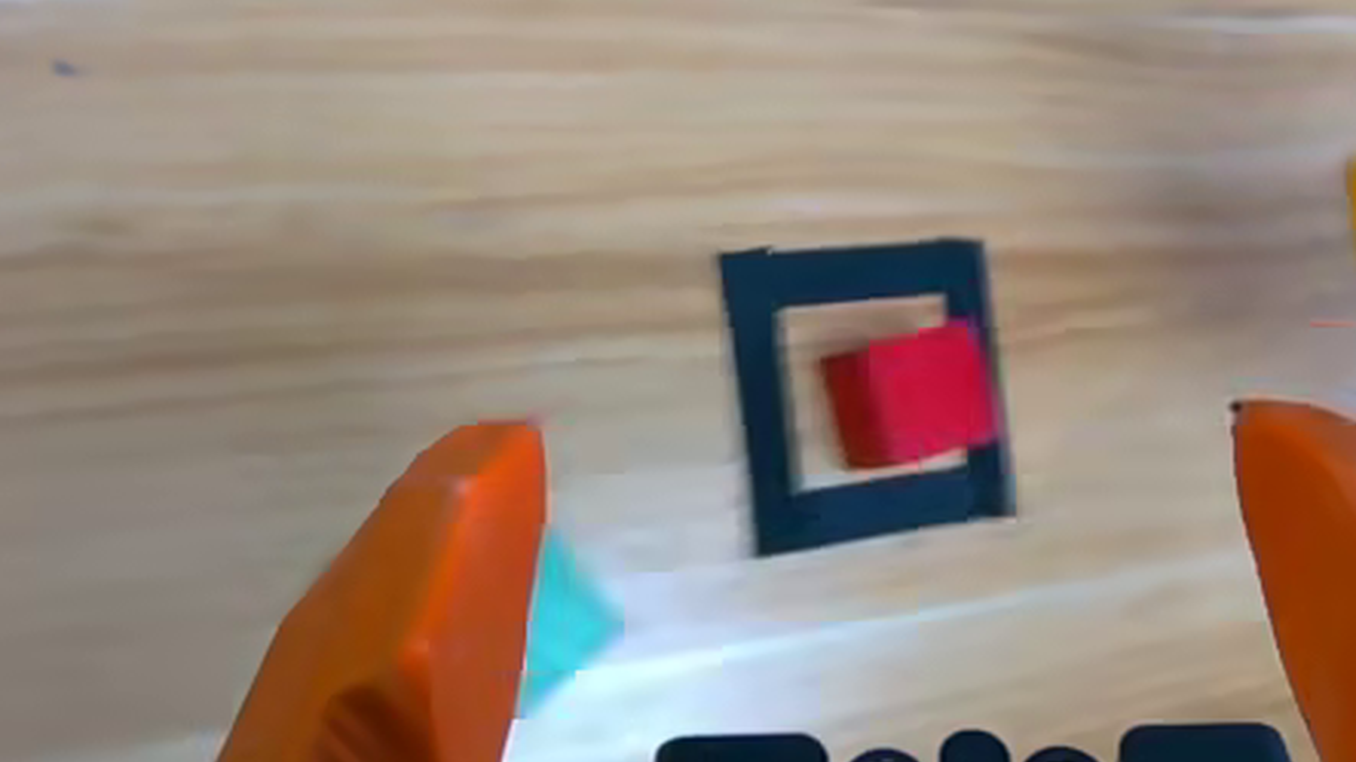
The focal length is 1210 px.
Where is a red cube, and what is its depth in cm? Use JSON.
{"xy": [913, 399], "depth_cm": 38.3}
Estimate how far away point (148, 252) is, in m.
0.35
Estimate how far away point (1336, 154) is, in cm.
50.8
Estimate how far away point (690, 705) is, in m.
0.39
